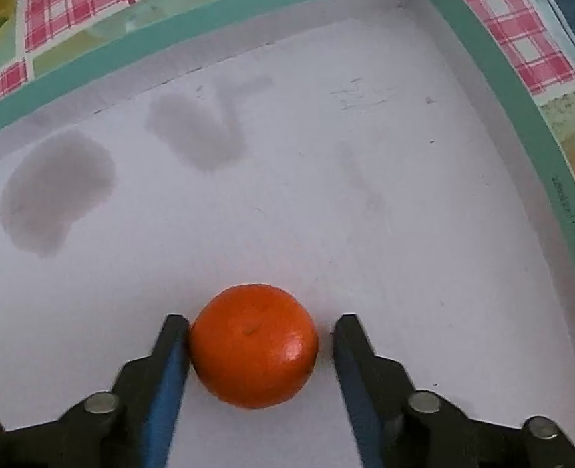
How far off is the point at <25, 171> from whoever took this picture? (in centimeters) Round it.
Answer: 15 cm.
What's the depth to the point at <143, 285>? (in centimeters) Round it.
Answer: 14 cm.
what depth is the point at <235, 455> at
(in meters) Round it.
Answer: 0.12 m.
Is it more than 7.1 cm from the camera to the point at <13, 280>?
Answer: Yes.
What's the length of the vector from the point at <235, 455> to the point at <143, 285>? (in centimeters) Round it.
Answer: 7 cm.
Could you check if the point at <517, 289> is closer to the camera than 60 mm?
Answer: No.
